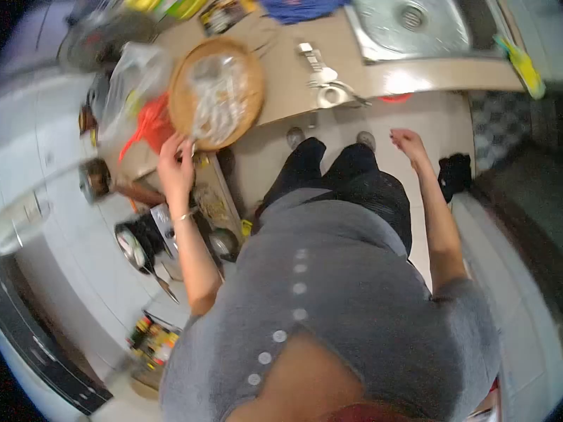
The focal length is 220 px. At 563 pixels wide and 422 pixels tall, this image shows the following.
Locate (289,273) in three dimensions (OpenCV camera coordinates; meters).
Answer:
(0.008, 0.063, 0.212)

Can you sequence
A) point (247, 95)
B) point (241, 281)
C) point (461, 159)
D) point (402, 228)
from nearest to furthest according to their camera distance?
1. point (241, 281)
2. point (402, 228)
3. point (247, 95)
4. point (461, 159)

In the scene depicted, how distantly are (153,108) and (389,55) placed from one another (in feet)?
2.001

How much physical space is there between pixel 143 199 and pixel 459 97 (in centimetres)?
171.9

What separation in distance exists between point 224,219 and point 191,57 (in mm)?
999

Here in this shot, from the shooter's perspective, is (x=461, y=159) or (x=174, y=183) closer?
(x=174, y=183)

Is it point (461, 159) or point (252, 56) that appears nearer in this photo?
point (252, 56)

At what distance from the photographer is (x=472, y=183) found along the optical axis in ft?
3.024

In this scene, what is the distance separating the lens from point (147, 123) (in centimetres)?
47.4

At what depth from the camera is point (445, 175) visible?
0.985 metres

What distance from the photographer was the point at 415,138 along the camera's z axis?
0.439m

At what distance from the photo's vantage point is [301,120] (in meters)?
1.164

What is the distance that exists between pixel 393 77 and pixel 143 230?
110.4cm

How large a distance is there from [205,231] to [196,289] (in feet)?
3.137

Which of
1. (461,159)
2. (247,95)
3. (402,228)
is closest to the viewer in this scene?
(402,228)

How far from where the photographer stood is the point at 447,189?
1014 millimetres

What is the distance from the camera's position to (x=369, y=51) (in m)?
0.347

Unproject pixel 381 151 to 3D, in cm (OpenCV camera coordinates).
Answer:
(56.5, -33.6, 110.1)

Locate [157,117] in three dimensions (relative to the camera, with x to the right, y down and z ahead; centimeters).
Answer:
(-35.9, -26.0, 50.3)

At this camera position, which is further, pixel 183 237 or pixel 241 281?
pixel 183 237

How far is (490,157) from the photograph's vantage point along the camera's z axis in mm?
820

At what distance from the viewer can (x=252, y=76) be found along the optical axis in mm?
415

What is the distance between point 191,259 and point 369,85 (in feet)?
1.584
